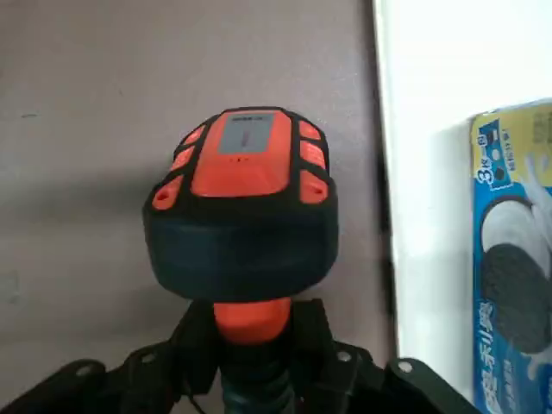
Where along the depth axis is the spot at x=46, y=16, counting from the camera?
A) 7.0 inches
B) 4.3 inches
A)
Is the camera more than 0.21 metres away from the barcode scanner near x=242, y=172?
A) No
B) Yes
A)
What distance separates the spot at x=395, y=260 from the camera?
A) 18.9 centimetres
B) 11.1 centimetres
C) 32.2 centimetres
A)
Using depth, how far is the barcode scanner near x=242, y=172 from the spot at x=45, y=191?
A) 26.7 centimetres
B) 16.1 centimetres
B)
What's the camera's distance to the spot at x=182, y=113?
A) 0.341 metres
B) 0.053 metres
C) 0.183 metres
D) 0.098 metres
C)
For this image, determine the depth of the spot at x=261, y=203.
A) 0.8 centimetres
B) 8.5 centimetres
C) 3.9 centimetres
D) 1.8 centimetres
B)
